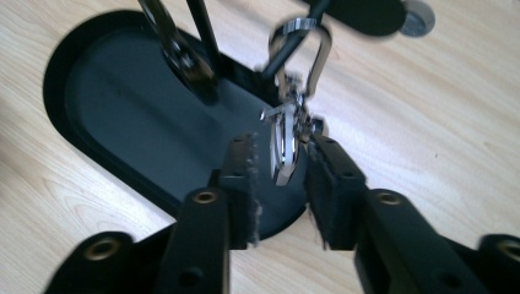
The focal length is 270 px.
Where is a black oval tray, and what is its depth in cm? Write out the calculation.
Location: (125, 112)
Opposite edges: (65, 39), (303, 209)
Apparent size = sqrt((303 - 65)^2 + (209 - 39)^2) = 292 px
Real size ≈ 29.7 cm
Depth = focal length * real size / apparent size = 270 * 29.7 / 292 = 27.5 cm
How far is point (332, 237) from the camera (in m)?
0.080
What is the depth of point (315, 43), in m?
0.296
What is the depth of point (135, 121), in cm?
28.3
